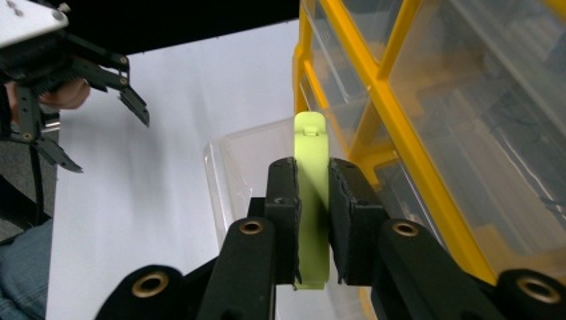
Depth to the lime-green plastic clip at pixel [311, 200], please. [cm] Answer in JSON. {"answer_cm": 9.3}
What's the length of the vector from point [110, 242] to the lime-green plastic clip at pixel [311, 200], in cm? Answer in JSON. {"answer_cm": 33.7}
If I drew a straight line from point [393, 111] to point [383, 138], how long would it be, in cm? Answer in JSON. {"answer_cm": 7.6}
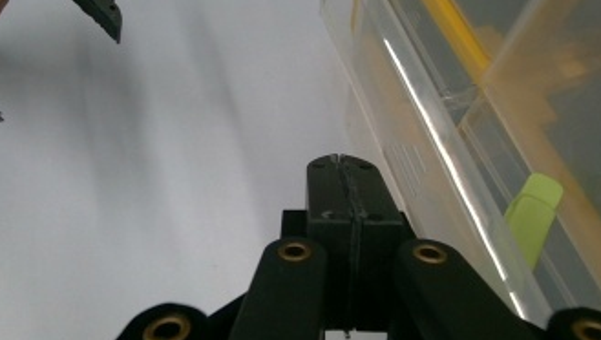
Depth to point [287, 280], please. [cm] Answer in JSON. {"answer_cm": 6.9}
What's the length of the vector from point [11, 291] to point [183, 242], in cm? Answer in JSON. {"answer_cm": 11.4}
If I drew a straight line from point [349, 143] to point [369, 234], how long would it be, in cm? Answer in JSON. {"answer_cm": 23.0}
